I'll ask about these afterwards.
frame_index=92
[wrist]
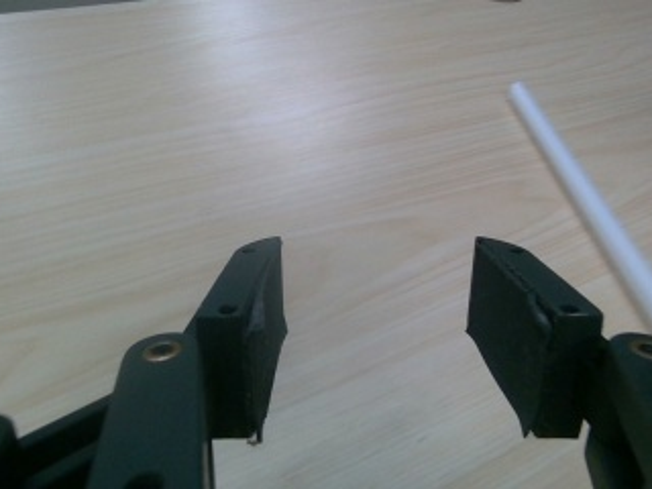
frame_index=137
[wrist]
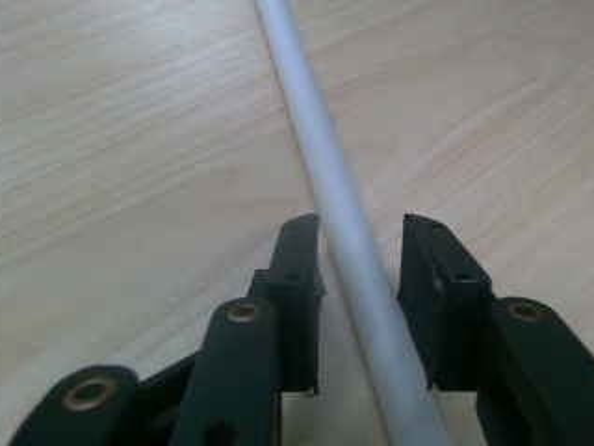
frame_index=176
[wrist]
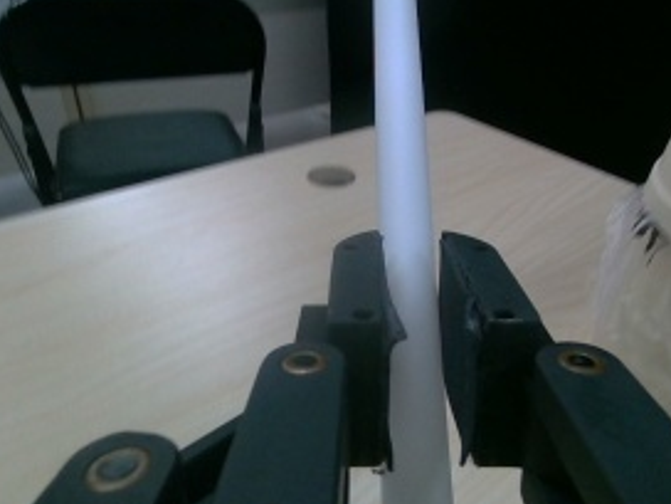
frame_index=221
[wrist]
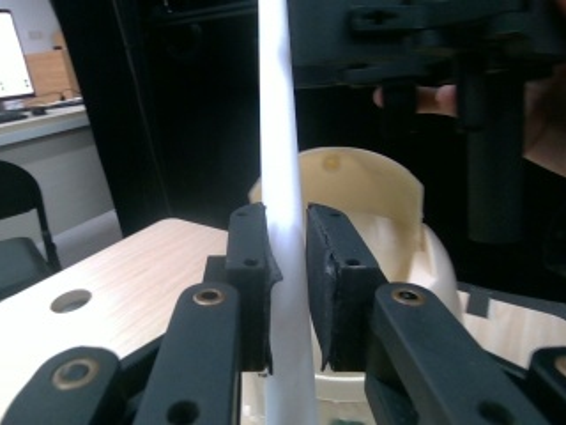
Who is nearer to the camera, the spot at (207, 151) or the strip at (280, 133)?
Of the spot at (207, 151) and the strip at (280, 133), the camera is closer to the strip at (280, 133).
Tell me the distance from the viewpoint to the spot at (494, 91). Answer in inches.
In camera coordinates, the spot at (494, 91) has a depth of 7.7 inches.
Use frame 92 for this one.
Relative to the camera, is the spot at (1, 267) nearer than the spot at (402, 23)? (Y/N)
Y
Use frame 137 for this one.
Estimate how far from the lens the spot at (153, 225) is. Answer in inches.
From where the picture was taken, the spot at (153, 225) is about 5.0 inches away.
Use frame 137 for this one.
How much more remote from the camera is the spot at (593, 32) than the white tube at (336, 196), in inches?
The depth of the spot at (593, 32) minus the depth of the white tube at (336, 196) comes out to 1.8 inches.
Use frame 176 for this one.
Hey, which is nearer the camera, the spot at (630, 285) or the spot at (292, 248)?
In the comparison between the spot at (630, 285) and the spot at (292, 248), the closer to the camera is the spot at (630, 285).
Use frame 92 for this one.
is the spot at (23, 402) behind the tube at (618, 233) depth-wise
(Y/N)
N
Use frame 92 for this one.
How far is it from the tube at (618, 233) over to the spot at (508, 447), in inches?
Measured point to point, the tube at (618, 233) and the spot at (508, 447) are 5.3 inches apart.
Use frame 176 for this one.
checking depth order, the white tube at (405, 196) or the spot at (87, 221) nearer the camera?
For the white tube at (405, 196) versus the spot at (87, 221), closer to the camera is the white tube at (405, 196).
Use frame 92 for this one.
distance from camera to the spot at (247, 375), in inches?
The distance between the lens and the spot at (247, 375) is 3.0 inches.
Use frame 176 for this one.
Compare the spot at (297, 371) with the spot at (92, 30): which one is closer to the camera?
Of the spot at (92, 30) and the spot at (297, 371), the one nearer the lens is the spot at (297, 371).
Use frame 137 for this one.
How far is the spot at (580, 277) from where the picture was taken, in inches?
Relative to the camera, the spot at (580, 277) sits at a depth of 4.6 inches.
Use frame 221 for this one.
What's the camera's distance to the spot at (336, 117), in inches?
In camera coordinates, the spot at (336, 117) has a depth of 42.2 inches.
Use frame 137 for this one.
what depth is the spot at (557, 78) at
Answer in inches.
The spot at (557, 78) lies at roughly 6.1 inches from the camera.
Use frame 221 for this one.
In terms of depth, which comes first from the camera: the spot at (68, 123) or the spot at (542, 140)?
Measured from the camera, the closer of the spot at (68, 123) and the spot at (542, 140) is the spot at (542, 140).
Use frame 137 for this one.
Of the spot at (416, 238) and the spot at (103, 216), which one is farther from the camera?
Measured from the camera, the farther of the spot at (103, 216) and the spot at (416, 238) is the spot at (103, 216).
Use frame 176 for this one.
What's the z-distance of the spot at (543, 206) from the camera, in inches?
Relative to the camera, the spot at (543, 206) sits at a depth of 19.8 inches.
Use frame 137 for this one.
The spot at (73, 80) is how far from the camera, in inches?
Seen from the camera, the spot at (73, 80) lies at a depth of 6.1 inches.
